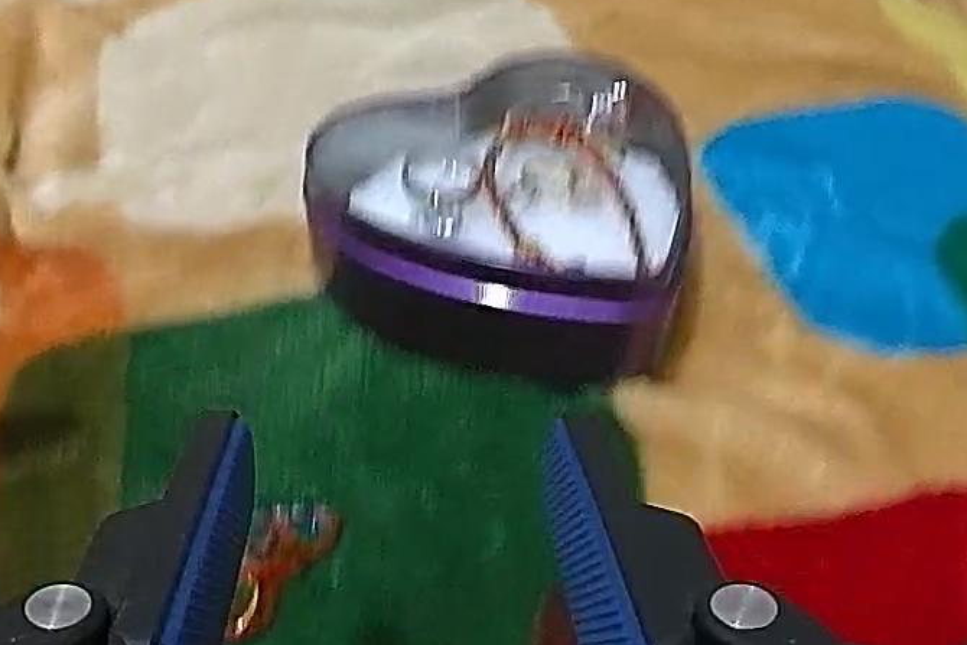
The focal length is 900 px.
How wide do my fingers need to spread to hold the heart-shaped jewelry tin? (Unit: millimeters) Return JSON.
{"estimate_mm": 92}
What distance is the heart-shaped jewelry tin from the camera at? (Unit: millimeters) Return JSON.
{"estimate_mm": 220}
